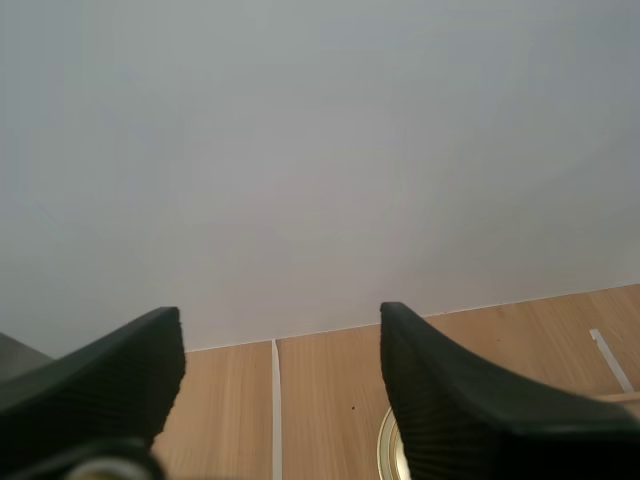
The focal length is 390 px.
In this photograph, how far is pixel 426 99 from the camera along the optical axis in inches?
11.91

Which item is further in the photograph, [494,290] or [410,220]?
[494,290]

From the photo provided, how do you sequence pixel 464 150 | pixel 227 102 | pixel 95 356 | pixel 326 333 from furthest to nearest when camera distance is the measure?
pixel 326 333 > pixel 464 150 > pixel 227 102 > pixel 95 356

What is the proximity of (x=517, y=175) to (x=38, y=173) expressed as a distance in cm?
42.9

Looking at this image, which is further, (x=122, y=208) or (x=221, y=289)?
(x=221, y=289)

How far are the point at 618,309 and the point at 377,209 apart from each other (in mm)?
424

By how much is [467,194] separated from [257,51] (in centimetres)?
23.7

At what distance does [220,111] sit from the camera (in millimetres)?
297

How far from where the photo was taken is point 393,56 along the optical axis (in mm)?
275

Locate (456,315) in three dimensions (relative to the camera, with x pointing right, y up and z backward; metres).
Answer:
(0.196, -0.117, -0.588)

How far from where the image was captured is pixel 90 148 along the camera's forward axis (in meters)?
0.312

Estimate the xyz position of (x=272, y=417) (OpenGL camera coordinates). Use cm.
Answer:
(-7.6, -24.8, -53.7)

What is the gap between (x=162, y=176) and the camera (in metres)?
0.338

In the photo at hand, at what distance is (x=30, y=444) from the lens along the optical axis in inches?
2.57

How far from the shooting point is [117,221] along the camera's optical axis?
0.374m

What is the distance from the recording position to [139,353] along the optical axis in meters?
0.097

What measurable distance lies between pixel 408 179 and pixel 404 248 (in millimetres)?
103

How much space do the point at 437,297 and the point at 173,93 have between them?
40.4 centimetres

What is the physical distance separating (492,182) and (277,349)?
400 mm

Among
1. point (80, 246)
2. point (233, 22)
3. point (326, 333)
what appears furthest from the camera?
point (326, 333)

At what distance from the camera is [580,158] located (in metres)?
0.360

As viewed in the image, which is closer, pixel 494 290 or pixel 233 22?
pixel 233 22

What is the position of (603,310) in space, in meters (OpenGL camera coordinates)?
(0.399, -0.104, -0.556)
